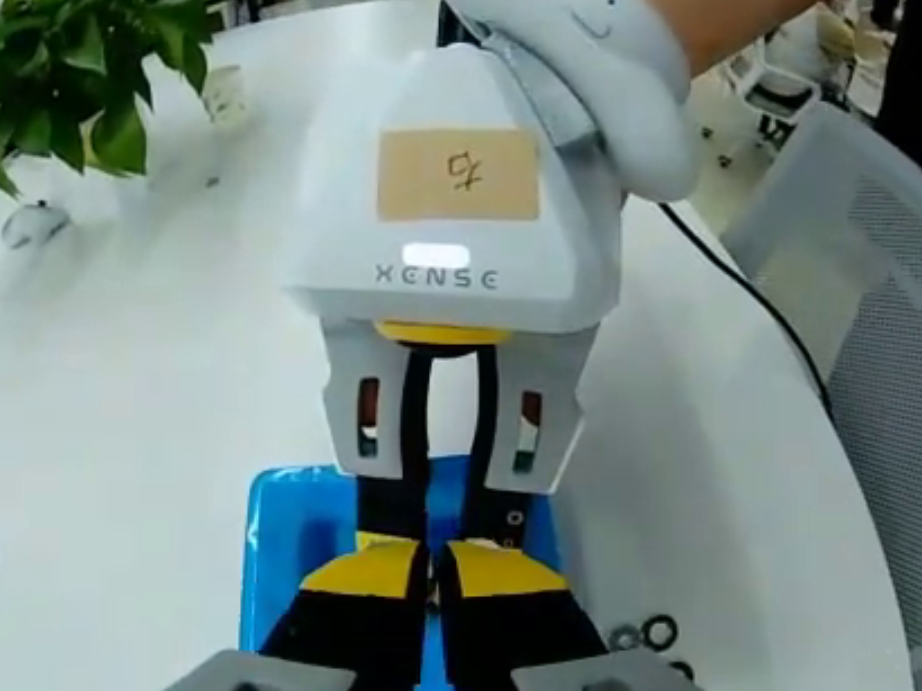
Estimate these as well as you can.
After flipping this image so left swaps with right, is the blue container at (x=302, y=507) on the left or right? right
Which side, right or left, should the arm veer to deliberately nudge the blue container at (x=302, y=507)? left
